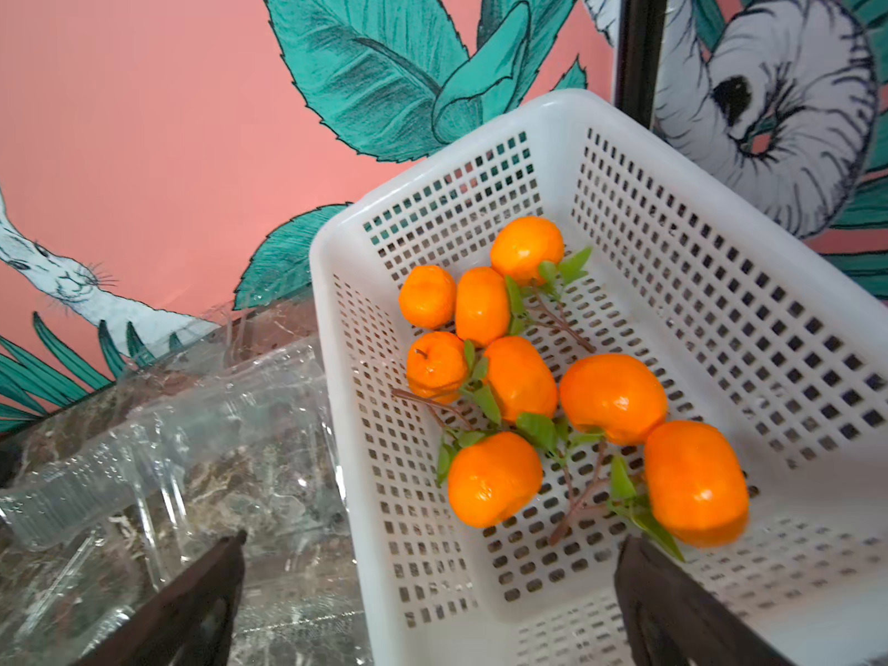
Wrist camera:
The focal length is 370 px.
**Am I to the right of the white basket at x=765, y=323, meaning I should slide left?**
no

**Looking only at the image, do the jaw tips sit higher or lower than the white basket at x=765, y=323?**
lower

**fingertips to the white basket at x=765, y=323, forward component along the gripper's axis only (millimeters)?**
about 129 millimeters

